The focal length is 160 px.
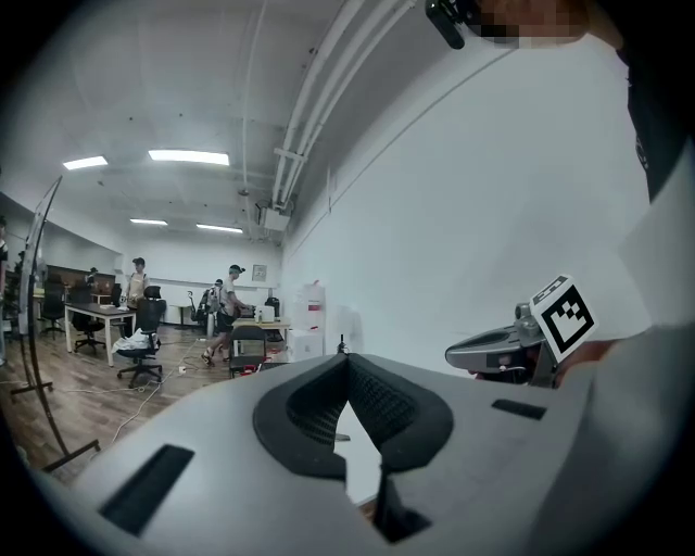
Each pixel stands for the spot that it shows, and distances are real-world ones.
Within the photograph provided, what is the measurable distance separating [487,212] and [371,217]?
27.31 inches

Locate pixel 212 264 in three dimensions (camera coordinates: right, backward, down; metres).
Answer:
(-4.298, -4.422, -0.351)

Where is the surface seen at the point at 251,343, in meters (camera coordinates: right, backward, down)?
(-2.232, -3.411, 1.643)

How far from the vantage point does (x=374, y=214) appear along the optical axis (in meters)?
1.009

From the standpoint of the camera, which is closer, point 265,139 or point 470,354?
point 470,354

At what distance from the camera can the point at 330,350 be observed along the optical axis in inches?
53.55

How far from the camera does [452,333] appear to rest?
513mm

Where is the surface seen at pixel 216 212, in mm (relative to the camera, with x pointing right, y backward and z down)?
(-3575, -3683, -1761)

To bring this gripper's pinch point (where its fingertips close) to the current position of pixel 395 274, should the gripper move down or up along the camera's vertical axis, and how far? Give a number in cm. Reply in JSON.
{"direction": "up", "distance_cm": 5.9}

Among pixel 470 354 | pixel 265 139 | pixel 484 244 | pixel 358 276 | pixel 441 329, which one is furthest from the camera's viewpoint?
pixel 265 139

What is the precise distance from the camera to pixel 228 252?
474.4 cm

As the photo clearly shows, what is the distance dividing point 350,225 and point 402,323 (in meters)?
0.866

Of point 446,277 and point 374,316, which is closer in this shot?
point 446,277

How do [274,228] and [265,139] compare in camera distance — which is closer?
[265,139]

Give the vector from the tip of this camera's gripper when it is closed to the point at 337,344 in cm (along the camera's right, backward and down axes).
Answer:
(-7.0, -115.4, 51.6)

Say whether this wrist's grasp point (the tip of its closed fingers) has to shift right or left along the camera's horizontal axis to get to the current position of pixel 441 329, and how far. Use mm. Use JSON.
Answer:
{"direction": "right", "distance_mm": 364}

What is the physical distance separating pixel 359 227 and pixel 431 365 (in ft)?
3.130

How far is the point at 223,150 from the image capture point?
1995 mm

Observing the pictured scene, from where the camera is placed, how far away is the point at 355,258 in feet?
3.816

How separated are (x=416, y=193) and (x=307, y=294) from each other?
1.243m

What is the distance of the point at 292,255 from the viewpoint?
3431mm

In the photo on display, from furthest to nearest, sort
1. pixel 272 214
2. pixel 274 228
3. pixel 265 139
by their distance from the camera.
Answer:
pixel 274 228, pixel 272 214, pixel 265 139

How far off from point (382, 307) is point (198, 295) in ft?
19.299

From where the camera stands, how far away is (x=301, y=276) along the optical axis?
2.592m

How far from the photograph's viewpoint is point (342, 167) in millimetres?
1500

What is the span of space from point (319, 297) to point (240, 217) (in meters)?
4.176

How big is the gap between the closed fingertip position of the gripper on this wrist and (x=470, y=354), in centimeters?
16.7
